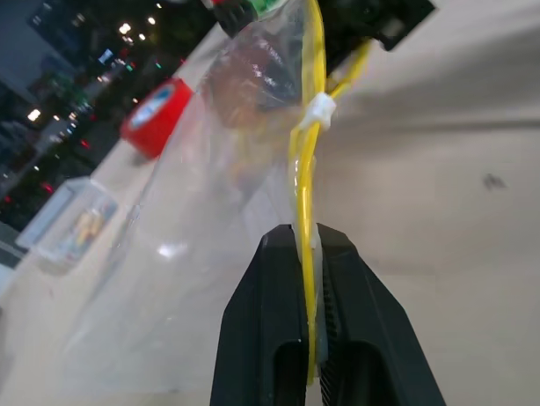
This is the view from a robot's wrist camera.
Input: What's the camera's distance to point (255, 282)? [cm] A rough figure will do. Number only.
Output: 7
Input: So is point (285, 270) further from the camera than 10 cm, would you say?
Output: No
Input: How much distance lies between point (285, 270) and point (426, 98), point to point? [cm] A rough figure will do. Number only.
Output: 18
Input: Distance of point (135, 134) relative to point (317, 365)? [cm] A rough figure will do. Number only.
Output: 42
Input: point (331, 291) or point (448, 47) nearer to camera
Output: point (331, 291)
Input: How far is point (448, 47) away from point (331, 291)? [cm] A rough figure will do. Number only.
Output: 22
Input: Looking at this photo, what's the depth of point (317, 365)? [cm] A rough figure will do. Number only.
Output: 7
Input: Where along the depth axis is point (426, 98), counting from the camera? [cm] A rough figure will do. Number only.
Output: 21
